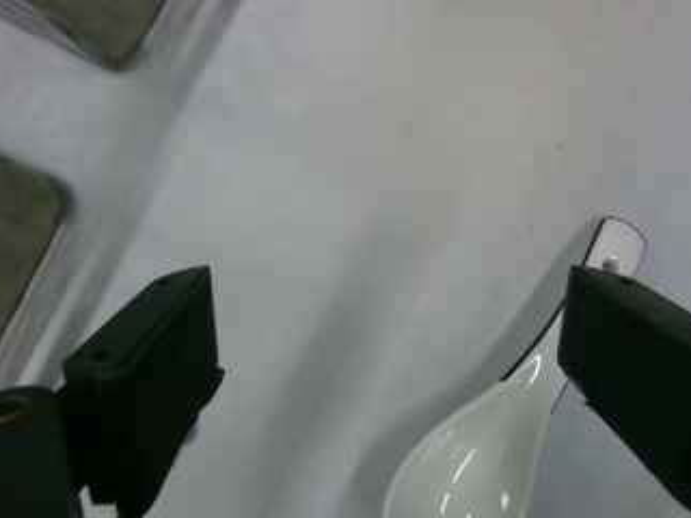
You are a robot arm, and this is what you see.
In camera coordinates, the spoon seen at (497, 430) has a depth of 0.147 m.
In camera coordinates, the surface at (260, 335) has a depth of 0.163 m.
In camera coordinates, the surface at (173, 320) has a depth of 0.079 m.
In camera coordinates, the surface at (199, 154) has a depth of 0.170 m.
